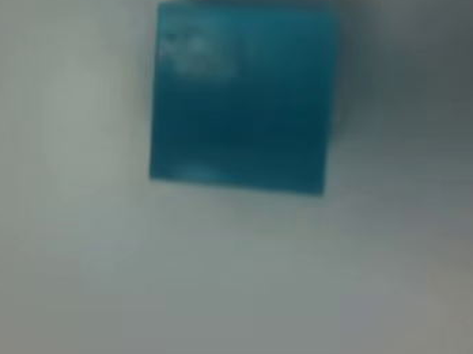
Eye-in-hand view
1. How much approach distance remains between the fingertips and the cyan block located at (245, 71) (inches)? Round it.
3 inches.
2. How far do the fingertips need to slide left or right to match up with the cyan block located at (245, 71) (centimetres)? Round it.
2 centimetres right.
